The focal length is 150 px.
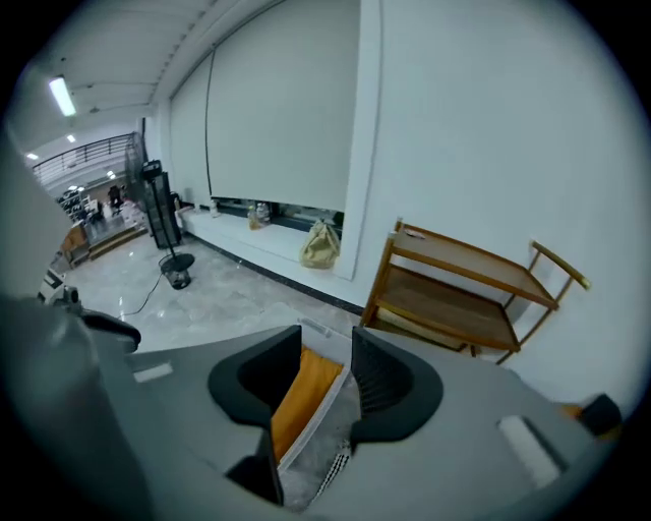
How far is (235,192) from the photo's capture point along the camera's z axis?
4.481 feet

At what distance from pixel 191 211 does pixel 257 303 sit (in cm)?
226.2

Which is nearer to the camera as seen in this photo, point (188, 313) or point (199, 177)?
point (188, 313)

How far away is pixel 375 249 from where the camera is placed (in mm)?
772

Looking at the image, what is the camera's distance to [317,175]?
2.909ft

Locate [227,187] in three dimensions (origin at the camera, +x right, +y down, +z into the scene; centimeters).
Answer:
(-104.2, -75.2, 140.4)

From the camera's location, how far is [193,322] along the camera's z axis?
96.5cm

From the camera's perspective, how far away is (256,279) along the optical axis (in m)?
1.40

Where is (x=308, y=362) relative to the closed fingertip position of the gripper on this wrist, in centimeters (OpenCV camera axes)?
(-5.6, 36.0, 43.0)

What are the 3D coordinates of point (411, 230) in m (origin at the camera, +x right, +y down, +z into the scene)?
(0.390, -0.124, 0.634)

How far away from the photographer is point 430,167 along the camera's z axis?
0.49 m

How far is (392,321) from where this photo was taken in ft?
2.68

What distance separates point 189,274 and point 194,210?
126.0cm

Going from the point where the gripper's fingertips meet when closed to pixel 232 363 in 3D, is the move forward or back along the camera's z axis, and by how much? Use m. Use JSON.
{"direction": "back", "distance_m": 0.056}

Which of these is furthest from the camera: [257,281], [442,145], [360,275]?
[257,281]

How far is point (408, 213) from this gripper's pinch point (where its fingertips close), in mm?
683

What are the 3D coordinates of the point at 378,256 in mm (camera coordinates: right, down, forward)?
(283, -5, 779)

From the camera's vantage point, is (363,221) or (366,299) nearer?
(363,221)

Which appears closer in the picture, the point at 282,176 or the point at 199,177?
the point at 282,176

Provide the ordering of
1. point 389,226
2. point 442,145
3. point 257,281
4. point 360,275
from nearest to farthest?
point 442,145 → point 389,226 → point 360,275 → point 257,281

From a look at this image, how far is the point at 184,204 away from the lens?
219.2cm

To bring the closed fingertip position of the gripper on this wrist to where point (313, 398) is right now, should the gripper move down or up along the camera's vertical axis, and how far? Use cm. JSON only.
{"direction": "down", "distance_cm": 44.1}

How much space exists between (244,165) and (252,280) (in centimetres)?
105.6

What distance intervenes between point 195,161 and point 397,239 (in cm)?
255.0

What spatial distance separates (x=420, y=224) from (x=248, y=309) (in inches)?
50.08

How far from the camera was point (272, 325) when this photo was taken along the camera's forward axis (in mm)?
684

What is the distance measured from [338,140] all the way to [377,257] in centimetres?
67.8
